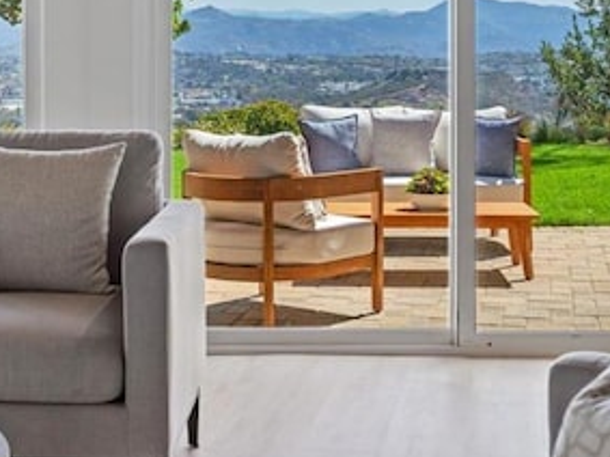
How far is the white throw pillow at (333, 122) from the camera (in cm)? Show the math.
Edges: (302, 132), (373, 132)
True size ≈ 26.4 cm
Size in the image = 373 - 302 = 71 px
Focal length ≈ 1350 px
Distance from the camera = focal length * true size / size in the image = 1350 * 26.4 / 71 = 502.0 cm
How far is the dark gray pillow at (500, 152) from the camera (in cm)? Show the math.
Edges: (497, 118), (497, 178)
True size ≈ 22.3 cm
Size in the image = 178 - 118 = 60 px
Distance from the camera = focal length * true size / size in the image = 1350 * 22.3 / 60 = 501.8 cm
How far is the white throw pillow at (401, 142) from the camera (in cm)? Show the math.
Edges: (372, 120), (438, 120)
True size ≈ 24.8 cm
Size in the image = 438 - 372 = 66 px
Distance from the camera = focal length * true size / size in the image = 1350 * 24.8 / 66 = 507.3 cm
